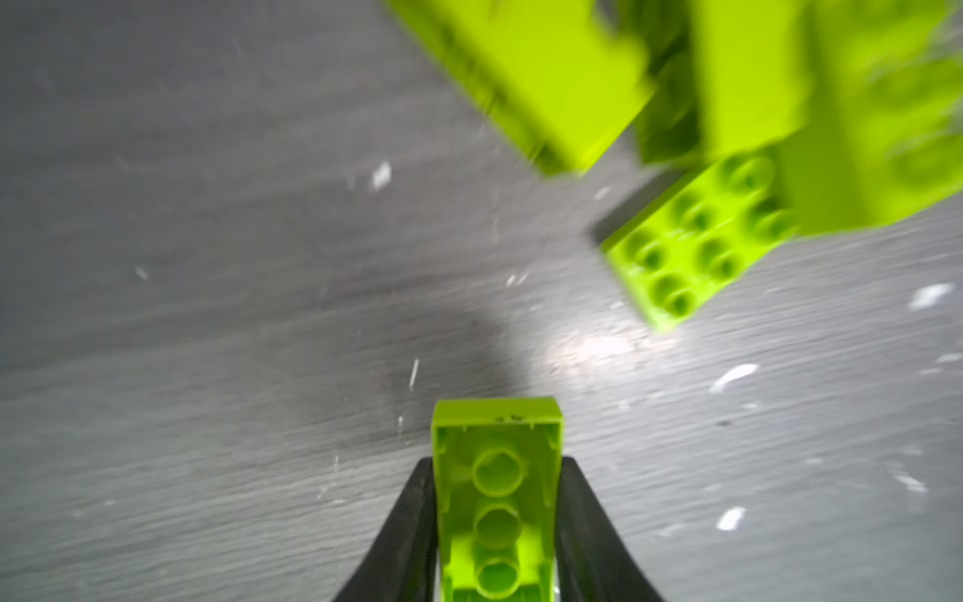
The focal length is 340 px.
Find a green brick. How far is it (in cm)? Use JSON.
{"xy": [683, 249], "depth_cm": 9.8}
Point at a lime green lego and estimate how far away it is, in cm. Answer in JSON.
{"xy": [496, 440], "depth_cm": 8.0}
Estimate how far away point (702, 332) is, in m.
0.116
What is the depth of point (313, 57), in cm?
8.7
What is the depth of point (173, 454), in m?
0.109
